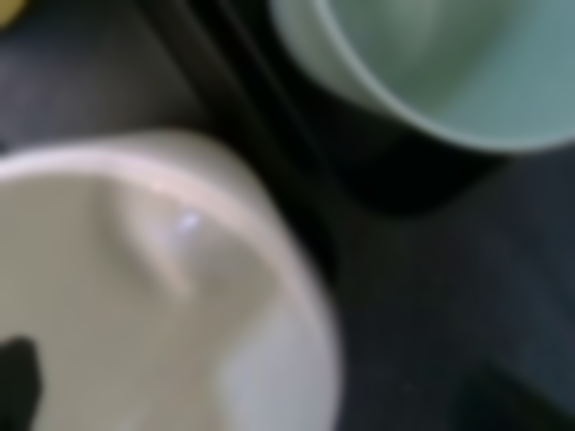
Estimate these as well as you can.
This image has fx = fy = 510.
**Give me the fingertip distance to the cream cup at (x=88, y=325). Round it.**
6 cm.

